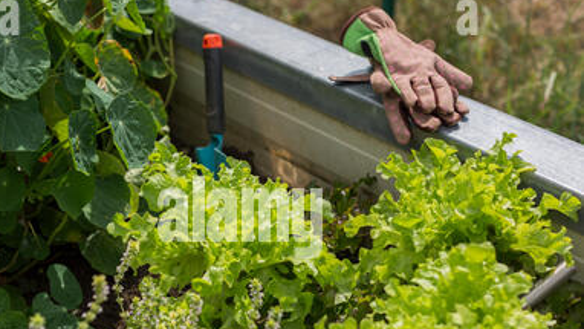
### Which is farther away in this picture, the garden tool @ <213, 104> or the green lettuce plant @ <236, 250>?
the garden tool

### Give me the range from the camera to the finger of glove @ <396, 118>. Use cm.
It's roughly 143.4 cm from the lens.

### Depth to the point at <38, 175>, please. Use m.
Looks like 1.445 m.

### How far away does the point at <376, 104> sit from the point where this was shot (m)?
1.462 m or so.

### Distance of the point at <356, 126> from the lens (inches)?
It's about 59.0 in away.

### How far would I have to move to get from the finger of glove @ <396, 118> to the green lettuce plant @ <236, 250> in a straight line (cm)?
Around 28.6 cm.

